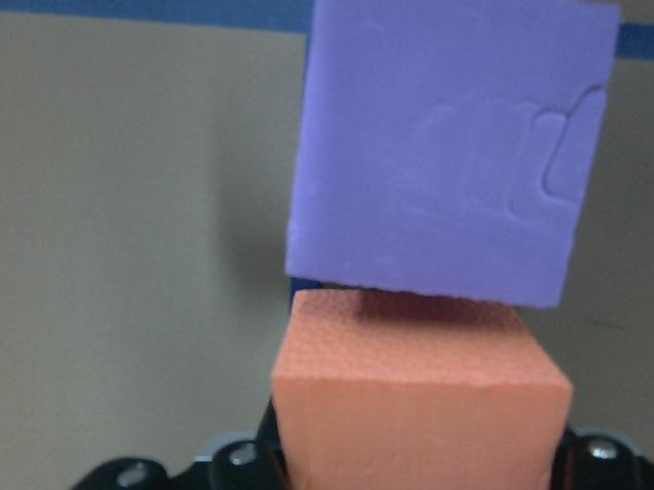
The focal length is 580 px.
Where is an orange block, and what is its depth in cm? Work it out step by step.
Pixel: (421, 407)
Edge pixels: (279, 423), (564, 423)
Span in the image = 564 - 279 = 285 px
Actual span ≈ 5.4 cm
Distance = focal length × actual span / span in the image = 580 × 5.4 / 285 = 11.0 cm
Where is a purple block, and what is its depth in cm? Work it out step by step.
Pixel: (454, 98)
Edge pixels: (302, 122), (592, 157)
Span in the image = √((592 - 302)² + (157 - 122)²) = 292 px
Actual span ≈ 5.4 cm
Distance = focal length × actual span / span in the image = 580 × 5.4 / 292 = 10.7 cm
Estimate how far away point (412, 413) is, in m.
0.109
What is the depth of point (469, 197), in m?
0.108
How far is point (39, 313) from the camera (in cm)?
18.6
